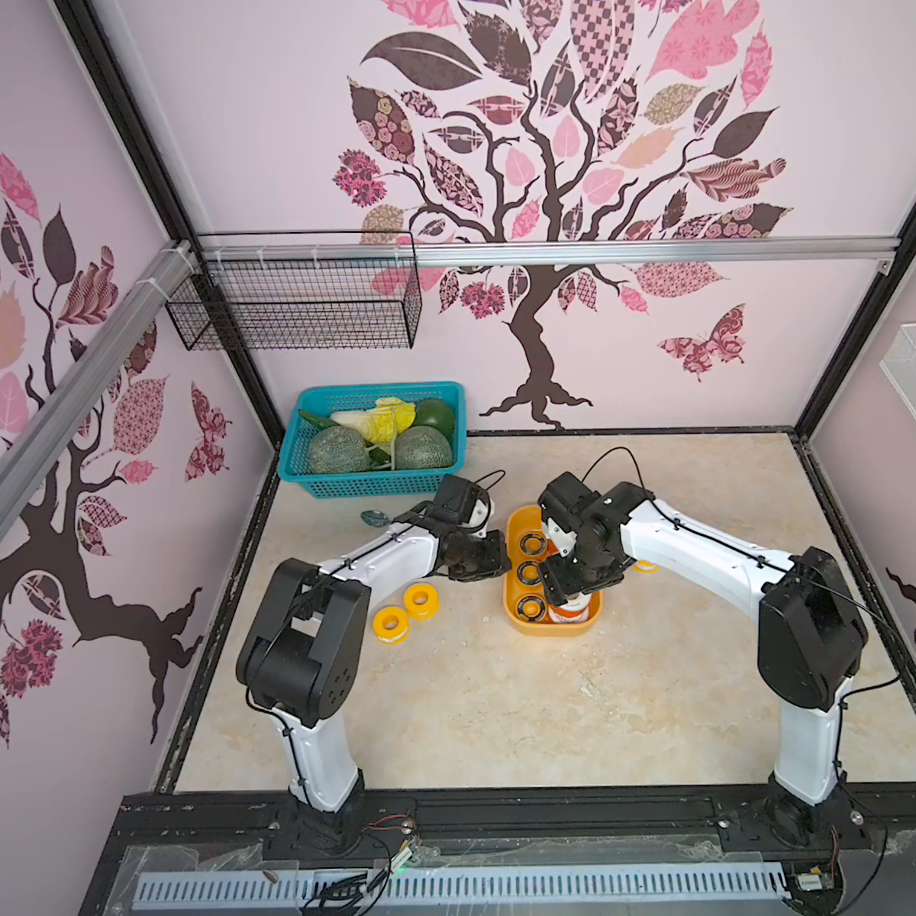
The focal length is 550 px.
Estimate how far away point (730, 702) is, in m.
0.86
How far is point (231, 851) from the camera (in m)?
0.73
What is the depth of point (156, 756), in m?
0.86
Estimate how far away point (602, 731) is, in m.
0.84
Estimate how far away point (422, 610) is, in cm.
95.0
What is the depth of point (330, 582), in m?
0.53
